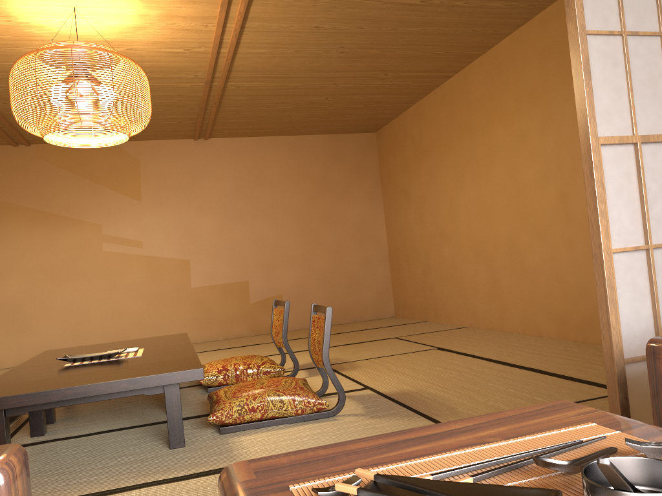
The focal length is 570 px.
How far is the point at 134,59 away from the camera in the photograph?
4.42 meters

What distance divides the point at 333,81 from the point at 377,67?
466 mm

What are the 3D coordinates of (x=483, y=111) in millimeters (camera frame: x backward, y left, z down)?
(-5205, -1382, -1346)

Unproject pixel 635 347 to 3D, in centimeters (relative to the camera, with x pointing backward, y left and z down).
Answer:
(-266, -141, 41)

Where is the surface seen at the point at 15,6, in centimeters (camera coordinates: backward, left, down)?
(-345, 190, -152)

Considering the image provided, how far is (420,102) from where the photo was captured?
6.38m

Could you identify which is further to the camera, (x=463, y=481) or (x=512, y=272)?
(x=512, y=272)

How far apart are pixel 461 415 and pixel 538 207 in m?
2.50

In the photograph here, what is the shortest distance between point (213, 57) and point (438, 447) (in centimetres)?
434

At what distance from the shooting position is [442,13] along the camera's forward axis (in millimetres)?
4165

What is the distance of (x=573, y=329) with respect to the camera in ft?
14.2

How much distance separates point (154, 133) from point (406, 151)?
9.70 feet

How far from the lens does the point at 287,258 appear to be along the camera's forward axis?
732cm

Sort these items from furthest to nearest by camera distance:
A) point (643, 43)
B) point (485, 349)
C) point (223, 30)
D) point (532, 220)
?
point (532, 220), point (485, 349), point (223, 30), point (643, 43)

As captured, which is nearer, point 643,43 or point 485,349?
point 643,43

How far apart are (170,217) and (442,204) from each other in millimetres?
3243

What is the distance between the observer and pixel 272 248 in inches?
286

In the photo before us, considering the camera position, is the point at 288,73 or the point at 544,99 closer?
the point at 544,99

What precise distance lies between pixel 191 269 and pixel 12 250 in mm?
1973

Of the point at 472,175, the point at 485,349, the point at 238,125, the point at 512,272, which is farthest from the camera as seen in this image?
the point at 238,125

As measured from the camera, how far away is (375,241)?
7.66 meters

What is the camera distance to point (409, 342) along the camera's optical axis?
5152 millimetres

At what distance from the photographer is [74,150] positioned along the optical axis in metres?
6.67
